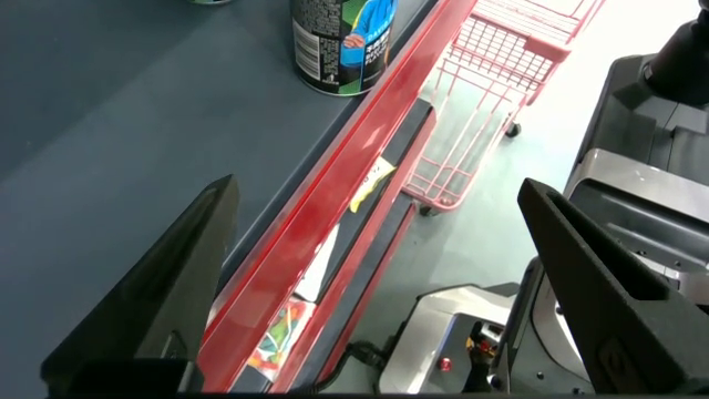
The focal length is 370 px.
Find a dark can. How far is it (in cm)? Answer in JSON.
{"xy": [340, 27], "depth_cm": 21.0}
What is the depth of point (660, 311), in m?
0.08
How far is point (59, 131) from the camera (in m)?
0.23
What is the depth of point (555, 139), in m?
1.47
